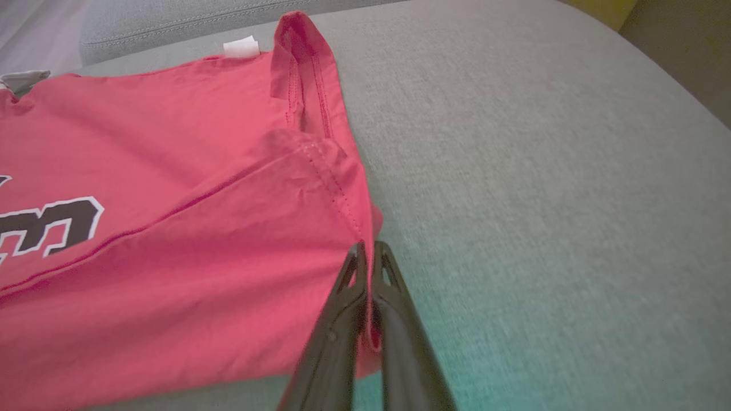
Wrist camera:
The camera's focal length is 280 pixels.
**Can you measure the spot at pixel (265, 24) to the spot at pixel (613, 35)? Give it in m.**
About 0.340 meters.

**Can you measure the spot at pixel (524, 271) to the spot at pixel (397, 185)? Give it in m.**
About 0.076 meters.

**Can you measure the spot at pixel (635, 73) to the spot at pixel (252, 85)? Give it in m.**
About 0.301 meters.

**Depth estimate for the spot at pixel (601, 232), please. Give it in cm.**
About 14.0 centimeters.

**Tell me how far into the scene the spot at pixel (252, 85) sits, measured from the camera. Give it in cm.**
About 20.5 centimeters.

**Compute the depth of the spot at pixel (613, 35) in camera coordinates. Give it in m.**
About 0.255 meters.

